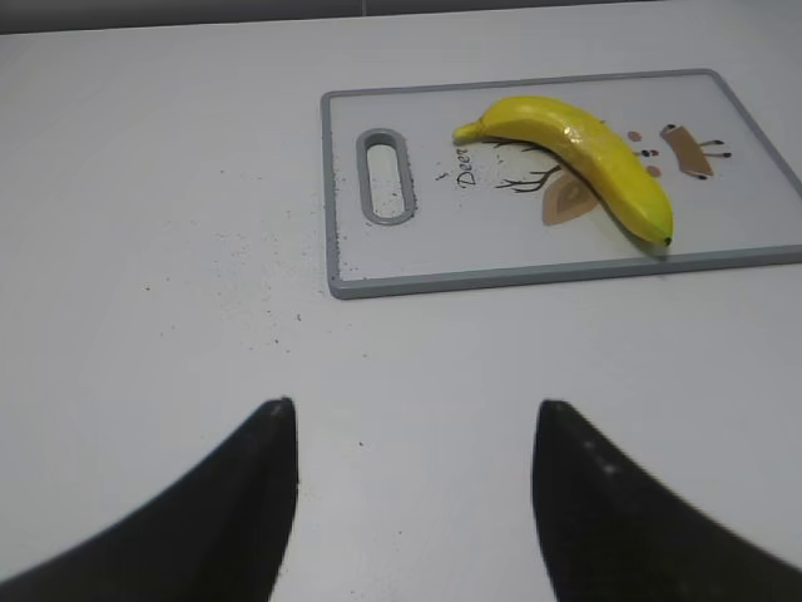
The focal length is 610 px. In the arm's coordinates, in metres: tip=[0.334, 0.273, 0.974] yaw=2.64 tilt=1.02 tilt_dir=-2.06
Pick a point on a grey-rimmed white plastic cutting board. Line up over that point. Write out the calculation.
Grey-rimmed white plastic cutting board: at (526, 269)
Where the gripper would land: below the picture
Offset right in the picture ≈ 0.079 m
Offset up in the picture ≈ 0.222 m
Picture right, in the arm's axes = (cos(yaw), sin(yaw)) = (cos(2.64), sin(2.64)) = (-0.877, 0.481)
Picture up, in the arm's axes = (-sin(yaw), cos(yaw)) = (-0.481, -0.877)
Move = offset right · picture right + offset up · picture up = 0.079 · (-0.877, 0.481) + 0.222 · (-0.481, -0.877) = (-0.176, -0.157) m
New position = tip + move = (0.334, 0.273) + (-0.176, -0.157) = (0.158, 0.116) m
Length of the move = √((-0.176)² + (-0.157)²) = 0.236 m
Lined up to begin with (within 0.02 m)? 0.236 ≥ 0.02, so no
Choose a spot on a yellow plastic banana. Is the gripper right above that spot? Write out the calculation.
Yellow plastic banana: at (583, 156)
Where the gripper would land: below the picture
Offset right in the picture ≈ 0.127 m
Offset up in the picture ≈ 0.311 m
Picture right, in the arm's axes = (cos(yaw), sin(yaw)) = (cos(2.64), sin(2.64)) = (-0.877, 0.481)
Picture up, in the arm's axes = (-sin(yaw), cos(yaw)) = (-0.481, -0.877)
Move = offset right · picture right + offset up · picture up = 0.127 · (-0.877, 0.481) + 0.311 · (-0.481, -0.877) = (-0.261, -0.212) m
New position = tip + move = (0.334, 0.273) + (-0.261, -0.212) = (0.073, 0.061) m
Length of the move = √((-0.261)² + (-0.212)²) = 0.336 m
Lined up (within 0.02 m)? 0.336 ≥ 0.02, so no
